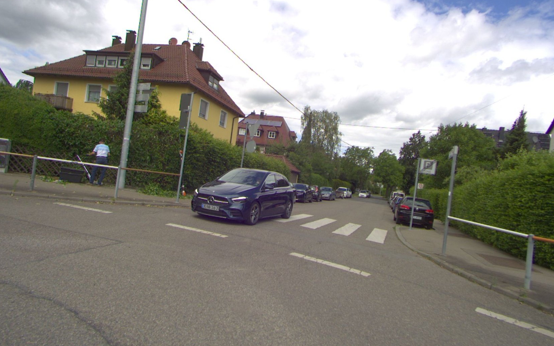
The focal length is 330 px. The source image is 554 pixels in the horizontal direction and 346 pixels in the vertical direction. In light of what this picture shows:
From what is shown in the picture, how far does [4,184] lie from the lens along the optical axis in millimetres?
8974

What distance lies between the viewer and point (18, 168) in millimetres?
11571

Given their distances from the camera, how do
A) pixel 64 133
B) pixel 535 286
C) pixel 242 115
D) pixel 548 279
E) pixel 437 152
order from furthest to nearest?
pixel 437 152 → pixel 242 115 → pixel 64 133 → pixel 548 279 → pixel 535 286

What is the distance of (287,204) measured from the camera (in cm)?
1135

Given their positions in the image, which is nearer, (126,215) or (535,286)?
(535,286)

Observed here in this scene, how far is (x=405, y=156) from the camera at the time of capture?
79.6 m

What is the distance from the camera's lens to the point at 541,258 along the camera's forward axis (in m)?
8.65

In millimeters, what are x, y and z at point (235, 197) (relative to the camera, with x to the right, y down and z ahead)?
(-1074, 597, 8538)

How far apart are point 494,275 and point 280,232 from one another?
15.1 ft

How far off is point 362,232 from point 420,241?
1806 mm

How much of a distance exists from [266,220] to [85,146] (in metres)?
9.10

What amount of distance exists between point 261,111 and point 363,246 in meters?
51.4

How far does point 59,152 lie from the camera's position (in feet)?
39.8

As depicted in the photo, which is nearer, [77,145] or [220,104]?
[77,145]

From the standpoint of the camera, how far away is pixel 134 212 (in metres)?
8.30

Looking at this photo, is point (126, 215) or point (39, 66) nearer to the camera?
point (126, 215)

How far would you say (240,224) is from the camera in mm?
8813

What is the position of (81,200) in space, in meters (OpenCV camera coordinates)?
(-5.25, 0.72, 8.77)

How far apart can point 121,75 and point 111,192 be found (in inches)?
363

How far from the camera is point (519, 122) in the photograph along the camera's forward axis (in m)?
27.2

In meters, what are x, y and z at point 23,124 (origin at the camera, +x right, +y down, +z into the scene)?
(-8.89, -1.64, 11.39)

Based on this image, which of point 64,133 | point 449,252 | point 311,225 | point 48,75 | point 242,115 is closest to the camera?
point 449,252

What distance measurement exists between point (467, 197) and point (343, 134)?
44873 millimetres
